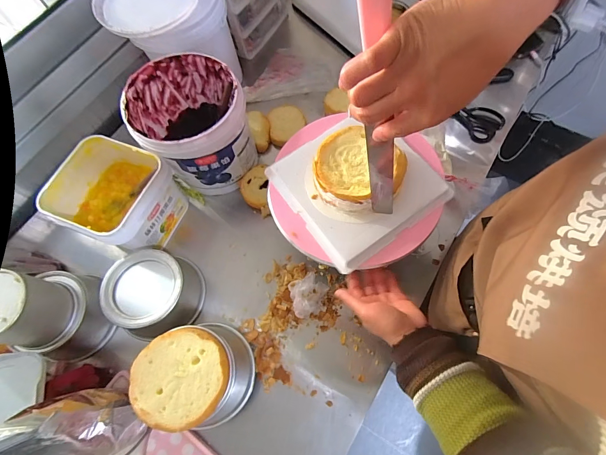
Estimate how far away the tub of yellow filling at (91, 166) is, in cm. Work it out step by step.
Edge pixels: (57, 168), (181, 220)
True size ≈ 25.4 cm
Apparent size = sqrt((181 - 57)^2 + (220 - 168)^2) = 134 px
Focal length ≈ 320 px
Distance = focal length * true size / apparent size = 320 * 25.4 / 134 = 60.7 cm
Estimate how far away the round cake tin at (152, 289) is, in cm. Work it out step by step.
Edge pixels: (98, 294), (205, 294)
True size ≈ 19.2 cm
Apparent size = 205 - 98 = 107 px
Distance = focal length * true size / apparent size = 320 * 19.2 / 107 = 57.4 cm
